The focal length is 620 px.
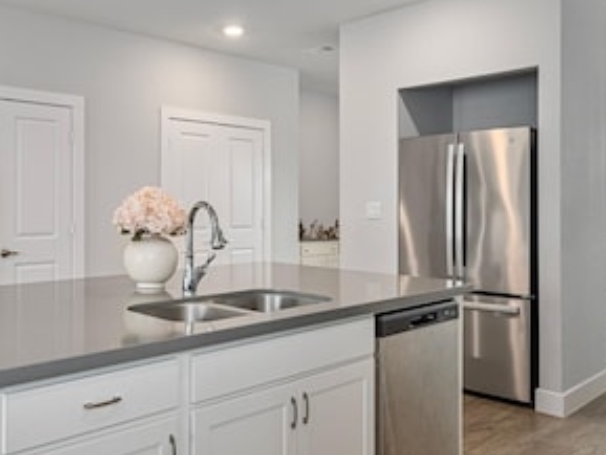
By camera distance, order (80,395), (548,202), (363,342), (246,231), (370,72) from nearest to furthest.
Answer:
(80,395) < (363,342) < (548,202) < (370,72) < (246,231)

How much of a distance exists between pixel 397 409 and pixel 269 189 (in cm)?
401

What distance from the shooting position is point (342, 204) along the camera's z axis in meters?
5.01

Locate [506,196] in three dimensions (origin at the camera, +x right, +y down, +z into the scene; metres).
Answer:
(1.23, -0.21, 4.14)

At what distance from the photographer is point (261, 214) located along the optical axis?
20.4ft

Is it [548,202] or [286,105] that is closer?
[548,202]

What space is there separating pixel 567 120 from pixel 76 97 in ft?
11.1

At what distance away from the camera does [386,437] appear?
8.01 ft

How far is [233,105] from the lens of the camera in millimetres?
5908

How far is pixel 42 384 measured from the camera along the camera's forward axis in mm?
1353

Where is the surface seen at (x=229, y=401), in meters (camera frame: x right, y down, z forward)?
(-0.22, 0.50, 1.81)

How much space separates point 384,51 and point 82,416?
389 cm

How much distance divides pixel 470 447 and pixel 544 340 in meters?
0.97

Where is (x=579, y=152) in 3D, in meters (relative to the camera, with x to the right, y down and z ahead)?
(1.69, -0.49, 4.21)

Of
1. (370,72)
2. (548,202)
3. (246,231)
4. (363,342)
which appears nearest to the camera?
(363,342)

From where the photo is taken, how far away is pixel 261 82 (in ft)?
20.4

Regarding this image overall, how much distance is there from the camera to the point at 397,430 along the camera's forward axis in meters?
2.49

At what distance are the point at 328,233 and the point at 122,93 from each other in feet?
11.8

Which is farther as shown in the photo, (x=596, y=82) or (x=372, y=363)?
(x=596, y=82)

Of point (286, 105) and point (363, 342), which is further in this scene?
point (286, 105)

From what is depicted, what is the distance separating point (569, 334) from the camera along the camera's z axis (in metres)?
4.12

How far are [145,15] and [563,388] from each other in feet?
12.4

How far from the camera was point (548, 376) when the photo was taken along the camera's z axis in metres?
4.09
